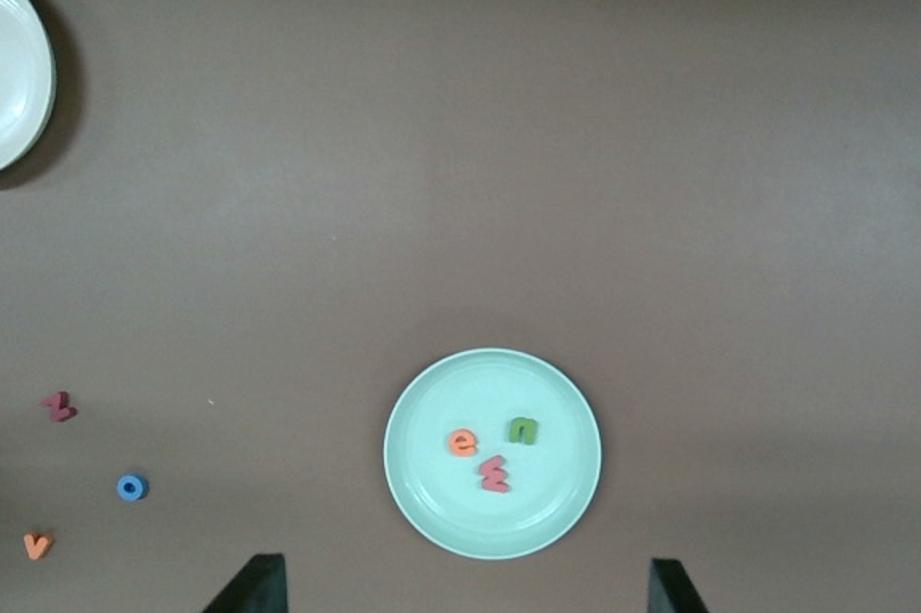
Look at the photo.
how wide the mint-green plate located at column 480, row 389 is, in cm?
19.6cm.
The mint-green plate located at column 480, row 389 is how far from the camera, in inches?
22.5in.
